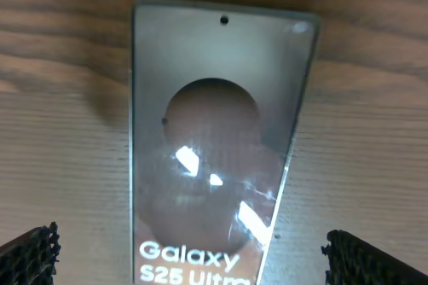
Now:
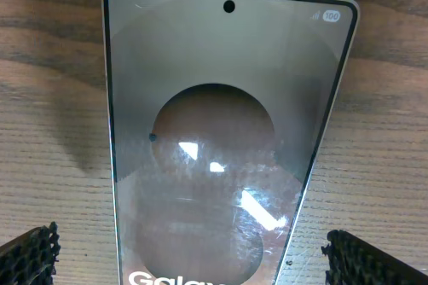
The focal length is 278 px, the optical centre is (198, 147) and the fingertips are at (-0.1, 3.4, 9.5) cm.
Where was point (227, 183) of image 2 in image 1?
[223, 160]
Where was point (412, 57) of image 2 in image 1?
[366, 60]
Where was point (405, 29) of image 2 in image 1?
[359, 38]
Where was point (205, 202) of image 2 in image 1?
[205, 177]
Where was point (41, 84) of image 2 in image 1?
[78, 79]
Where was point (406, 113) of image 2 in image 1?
[365, 105]
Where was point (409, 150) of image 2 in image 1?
[370, 135]
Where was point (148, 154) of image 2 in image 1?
[160, 135]
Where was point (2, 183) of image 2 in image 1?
[39, 163]
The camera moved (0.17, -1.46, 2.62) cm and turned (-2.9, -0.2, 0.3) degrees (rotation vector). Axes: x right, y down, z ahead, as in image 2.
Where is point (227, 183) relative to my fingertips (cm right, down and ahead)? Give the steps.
Same point in image 1: (223, 160)
Lens distortion: small
Without the rotation = (223, 160) rotated by (2.9, 0.2, -0.3) degrees = (224, 146)
Disparity in y = 146 - 183 = -37 px
Pixels from centre = 146 - 147 = -1 px
Depth = (focal length · move down - pixels from centre · move ahead) / disparity = (278 · (-1.46) - (-1) · 2.62) / (-37) = (-405.88 - (-2.62)) / (-37) = -403.26 / (-37) = 10.9 cm
Right of the camera = (x - centre x) · depth / focal length = (227 - 198) · 10.9 / 278 = 1.1 cm
Down from the camera = (y - centre y) · depth / focal length = (183 - 147) · 10.9 / 278 = 1.4 cm
Offset = (right, down, depth) - fingertips = (1.1, 1.4, 10.9) - (-0.1, 3.4, 9.5) = (1.2, -2.0, 1.4) cm
If I closed now, would that point be between the fingertips? no
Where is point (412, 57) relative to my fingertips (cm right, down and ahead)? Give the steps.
Same point in image 1: (366, 60)
Lens distortion: small
Without the rotation = (366, 60) rotated by (2.9, 0.2, -0.3) degrees = (370, 43)
Disparity in x = 370 - 412 = -42 px
Pixels from centre = 370 - 198 = 172 px
Depth = (focal length · move right - pixels from centre · move ahead) / disparity = (278 · 0.17 - 172 · 2.62) / (-42) = (47.26 - 450.64) / (-42) = -403.38 / (-42) = 9.6 cm
Right of the camera = (x - centre x) · depth / focal length = (412 - 198) · 9.6 / 278 = 7.4 cm
Down from the camera = (y - centre y) · depth / focal length = (57 - 147) · 9.6 / 278 = -3.1 cm
Offset = (right, down, depth) - fingertips = (7.4, -3.1, 9.6) - (-0.1, 3.4, 9.5) = (7.5, -6.5, 0.1) cm
If I closed now, would that point be between the fingertips? no
